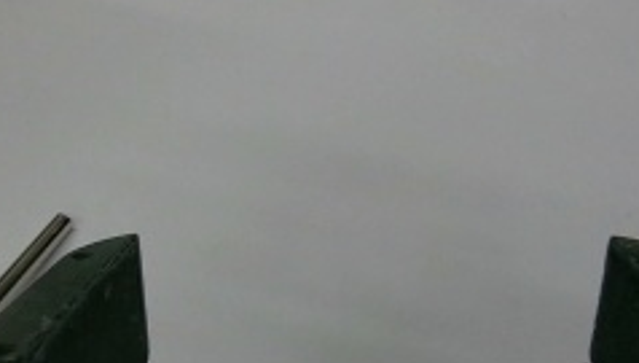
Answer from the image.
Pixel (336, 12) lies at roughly 24.7cm from the camera.
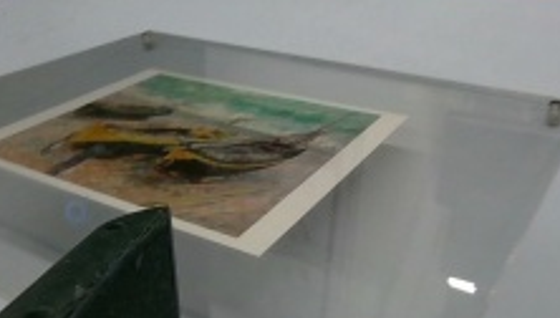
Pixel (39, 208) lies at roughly 22.8cm from the camera.
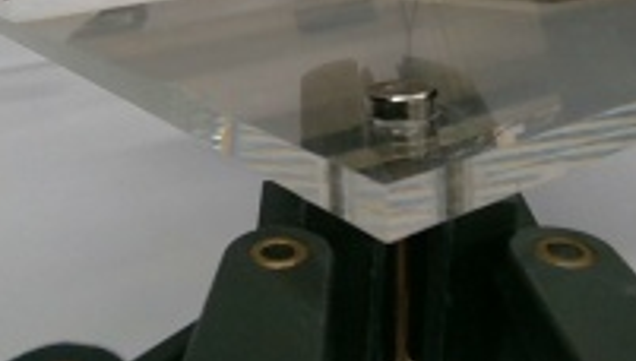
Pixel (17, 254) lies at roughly 21.2cm from the camera.
